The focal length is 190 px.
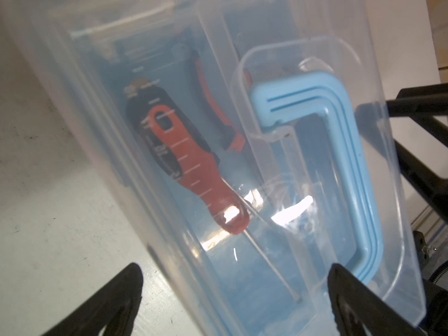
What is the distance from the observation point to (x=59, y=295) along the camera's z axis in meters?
0.176

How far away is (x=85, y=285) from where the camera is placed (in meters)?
0.181

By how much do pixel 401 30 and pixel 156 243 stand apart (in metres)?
0.454

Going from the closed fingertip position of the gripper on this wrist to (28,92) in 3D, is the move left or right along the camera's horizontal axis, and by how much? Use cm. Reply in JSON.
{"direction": "left", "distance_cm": 15.8}

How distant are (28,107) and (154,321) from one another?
21.7 centimetres

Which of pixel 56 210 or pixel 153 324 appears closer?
pixel 56 210

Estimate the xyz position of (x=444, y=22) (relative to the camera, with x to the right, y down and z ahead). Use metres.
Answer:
(0.391, -0.241, 0.306)

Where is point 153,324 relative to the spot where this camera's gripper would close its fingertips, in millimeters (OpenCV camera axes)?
(-79, 104, 107)

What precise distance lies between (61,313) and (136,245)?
0.262ft

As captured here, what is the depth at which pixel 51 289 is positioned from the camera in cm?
17.4

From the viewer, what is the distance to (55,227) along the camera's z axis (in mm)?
170

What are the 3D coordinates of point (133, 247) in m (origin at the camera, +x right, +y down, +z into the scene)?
(-0.087, 0.073, 0.190)

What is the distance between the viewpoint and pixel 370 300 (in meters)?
0.066

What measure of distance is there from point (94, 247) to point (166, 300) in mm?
89

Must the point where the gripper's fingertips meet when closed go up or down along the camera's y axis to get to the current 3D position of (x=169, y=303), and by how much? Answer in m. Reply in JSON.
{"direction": "down", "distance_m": 0.086}

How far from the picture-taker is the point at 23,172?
160mm

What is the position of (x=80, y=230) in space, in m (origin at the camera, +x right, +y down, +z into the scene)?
(-0.127, 0.052, 0.176)

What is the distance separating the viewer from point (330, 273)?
0.090m

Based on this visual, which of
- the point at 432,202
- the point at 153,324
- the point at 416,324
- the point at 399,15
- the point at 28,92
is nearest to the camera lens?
the point at 432,202

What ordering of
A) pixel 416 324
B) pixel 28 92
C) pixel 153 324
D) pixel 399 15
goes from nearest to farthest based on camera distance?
pixel 28 92, pixel 153 324, pixel 416 324, pixel 399 15

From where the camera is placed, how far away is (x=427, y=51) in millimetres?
305

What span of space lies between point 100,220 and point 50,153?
0.216ft

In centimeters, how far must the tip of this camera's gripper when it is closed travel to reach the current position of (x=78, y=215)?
15.6

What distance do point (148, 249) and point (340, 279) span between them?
0.173 metres

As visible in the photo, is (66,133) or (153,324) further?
(153,324)

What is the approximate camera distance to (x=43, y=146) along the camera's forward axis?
0.532ft

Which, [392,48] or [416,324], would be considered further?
[392,48]
